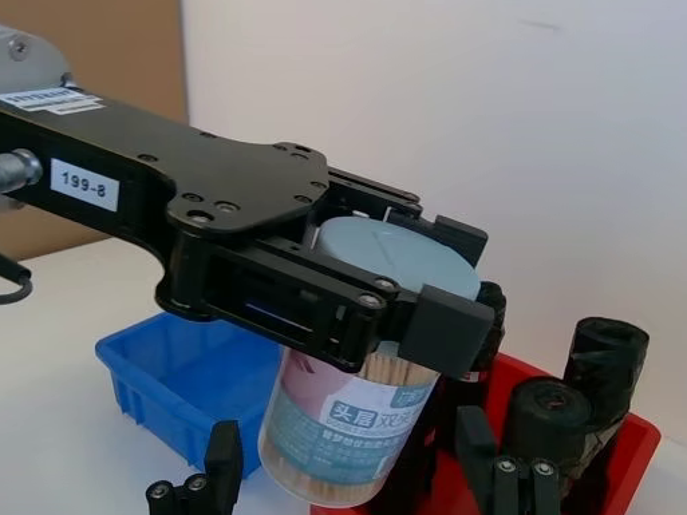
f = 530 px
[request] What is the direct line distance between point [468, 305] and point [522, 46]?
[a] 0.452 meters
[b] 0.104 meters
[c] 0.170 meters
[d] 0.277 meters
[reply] a
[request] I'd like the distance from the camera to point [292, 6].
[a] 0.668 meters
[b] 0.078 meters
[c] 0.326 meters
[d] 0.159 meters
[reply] a
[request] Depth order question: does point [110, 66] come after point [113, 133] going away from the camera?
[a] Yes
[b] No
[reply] a
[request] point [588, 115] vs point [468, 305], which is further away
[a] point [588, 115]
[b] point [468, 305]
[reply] a
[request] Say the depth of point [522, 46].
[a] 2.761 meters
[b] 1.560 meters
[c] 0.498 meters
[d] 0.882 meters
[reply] c
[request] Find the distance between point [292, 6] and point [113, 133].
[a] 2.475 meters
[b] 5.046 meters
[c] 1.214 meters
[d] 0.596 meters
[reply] d
